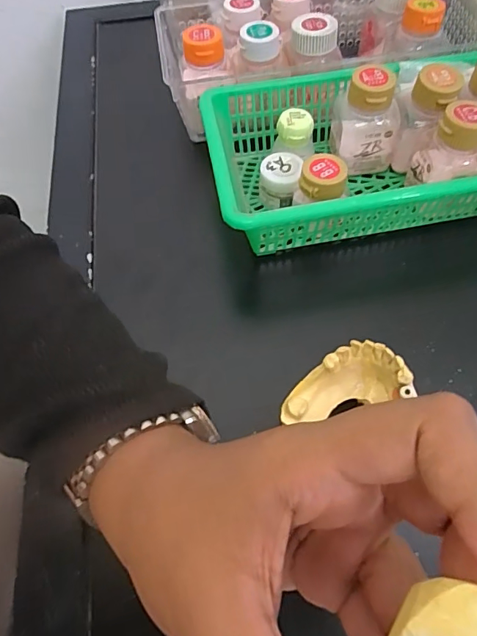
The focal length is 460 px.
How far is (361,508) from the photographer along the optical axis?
0.415 feet

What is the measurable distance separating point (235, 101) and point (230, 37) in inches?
2.66

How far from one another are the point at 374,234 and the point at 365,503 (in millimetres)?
222

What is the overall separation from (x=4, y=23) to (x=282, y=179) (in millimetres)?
437

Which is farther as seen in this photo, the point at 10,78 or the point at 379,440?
the point at 10,78

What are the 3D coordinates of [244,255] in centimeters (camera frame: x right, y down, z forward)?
(0.5, -4.4, 32.0)

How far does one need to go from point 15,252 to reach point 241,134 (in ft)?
0.629

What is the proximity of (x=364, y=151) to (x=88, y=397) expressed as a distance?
9.72 inches

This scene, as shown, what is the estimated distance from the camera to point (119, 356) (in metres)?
0.204

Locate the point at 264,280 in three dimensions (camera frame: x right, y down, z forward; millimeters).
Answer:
(19, -27, 329)

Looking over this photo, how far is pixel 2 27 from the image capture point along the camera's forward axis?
1.709 ft

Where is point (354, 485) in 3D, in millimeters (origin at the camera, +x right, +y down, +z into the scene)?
(29, 41, 116)

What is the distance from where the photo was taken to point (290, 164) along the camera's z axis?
30.9 centimetres

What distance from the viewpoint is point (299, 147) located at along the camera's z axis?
0.323m

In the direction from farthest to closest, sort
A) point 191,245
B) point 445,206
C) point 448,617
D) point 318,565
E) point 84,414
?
point 191,245 → point 445,206 → point 84,414 → point 318,565 → point 448,617

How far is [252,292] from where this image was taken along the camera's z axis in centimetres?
30.9

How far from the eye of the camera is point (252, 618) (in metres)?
0.118

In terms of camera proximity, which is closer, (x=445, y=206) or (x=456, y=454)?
(x=456, y=454)

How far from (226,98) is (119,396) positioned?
239 mm

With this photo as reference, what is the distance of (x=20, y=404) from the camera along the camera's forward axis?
0.188 m

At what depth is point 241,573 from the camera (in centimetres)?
12.3

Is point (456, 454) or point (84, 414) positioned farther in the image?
point (84, 414)

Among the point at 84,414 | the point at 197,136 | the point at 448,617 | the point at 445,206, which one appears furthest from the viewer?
the point at 197,136
